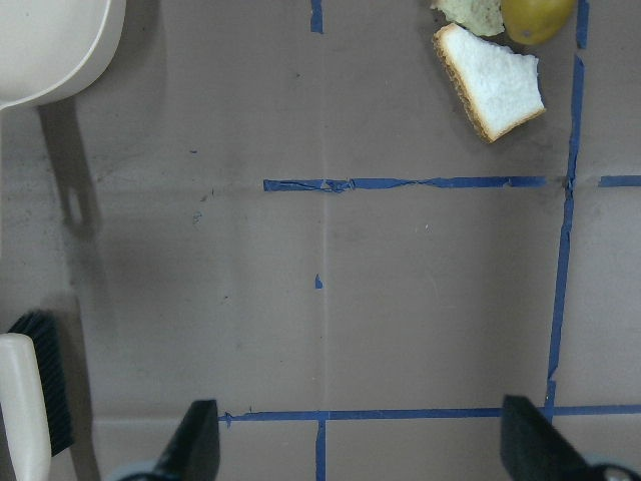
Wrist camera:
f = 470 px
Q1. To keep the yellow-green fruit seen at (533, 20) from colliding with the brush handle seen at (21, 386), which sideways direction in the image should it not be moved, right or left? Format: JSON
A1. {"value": "left"}

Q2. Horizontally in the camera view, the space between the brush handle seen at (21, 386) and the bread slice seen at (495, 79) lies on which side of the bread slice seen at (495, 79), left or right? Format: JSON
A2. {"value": "left"}

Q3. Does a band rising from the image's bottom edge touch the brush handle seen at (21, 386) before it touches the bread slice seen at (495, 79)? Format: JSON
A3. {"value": "yes"}

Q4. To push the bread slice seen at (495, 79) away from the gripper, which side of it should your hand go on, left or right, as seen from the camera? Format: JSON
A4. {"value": "left"}

